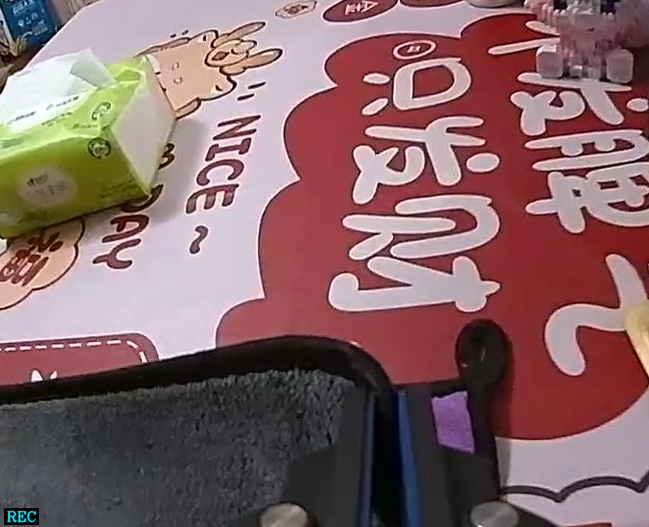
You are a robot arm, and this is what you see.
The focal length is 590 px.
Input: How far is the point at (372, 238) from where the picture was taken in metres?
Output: Around 0.286 m.
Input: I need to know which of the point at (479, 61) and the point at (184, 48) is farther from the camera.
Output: The point at (184, 48).
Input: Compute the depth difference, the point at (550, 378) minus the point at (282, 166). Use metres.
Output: Around -0.140 m.
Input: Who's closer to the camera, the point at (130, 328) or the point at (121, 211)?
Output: The point at (130, 328).
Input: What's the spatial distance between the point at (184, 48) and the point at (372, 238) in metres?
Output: Around 0.352 m.
